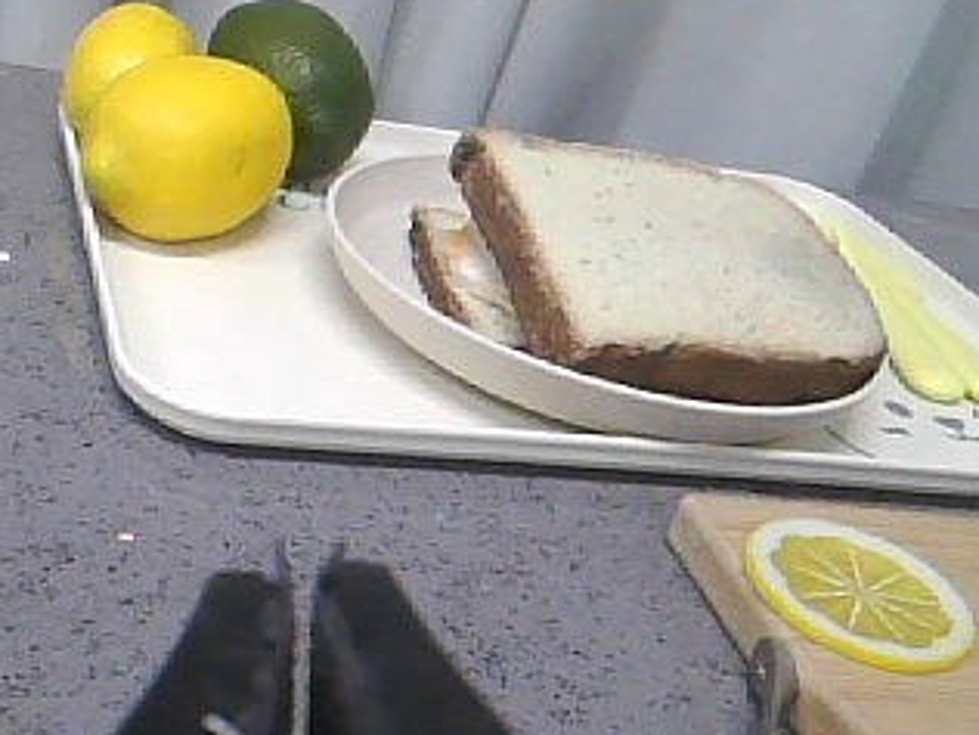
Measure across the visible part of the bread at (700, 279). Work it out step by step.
Real size ≈ 13.7 cm
Endpoints: (484, 244), (872, 308)
Apparent size = √((872 − 484)² + (308 − 244)²) = 393 px
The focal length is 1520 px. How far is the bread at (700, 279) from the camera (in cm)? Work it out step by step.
Distance = focal length × real size ÷ apparent size = 1520 × 13.7 ÷ 393 = 53.0 cm
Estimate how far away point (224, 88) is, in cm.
52.6
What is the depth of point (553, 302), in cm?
46.4
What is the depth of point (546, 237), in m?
0.49
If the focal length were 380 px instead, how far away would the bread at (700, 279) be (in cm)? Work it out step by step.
Distance = focal length × real size ÷ apparent size = 380 × 13.7 ÷ 393 = 13.2 cm
